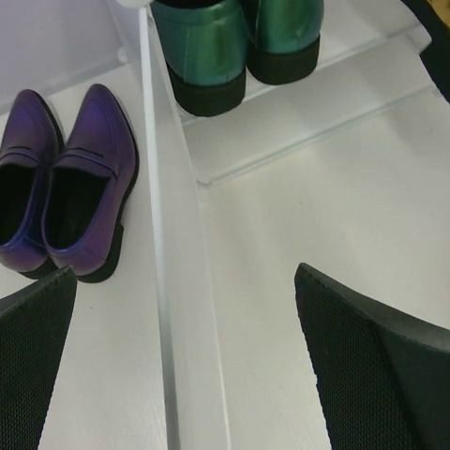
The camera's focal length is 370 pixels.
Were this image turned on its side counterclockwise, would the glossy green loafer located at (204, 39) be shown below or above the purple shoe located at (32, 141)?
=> Above.
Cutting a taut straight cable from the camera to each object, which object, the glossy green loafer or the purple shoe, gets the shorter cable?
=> The glossy green loafer.
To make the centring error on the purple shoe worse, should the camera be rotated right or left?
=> Right.
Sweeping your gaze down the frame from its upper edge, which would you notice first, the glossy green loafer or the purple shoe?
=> The glossy green loafer.
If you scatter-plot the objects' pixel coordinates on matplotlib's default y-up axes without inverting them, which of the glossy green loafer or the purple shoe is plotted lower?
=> The glossy green loafer.
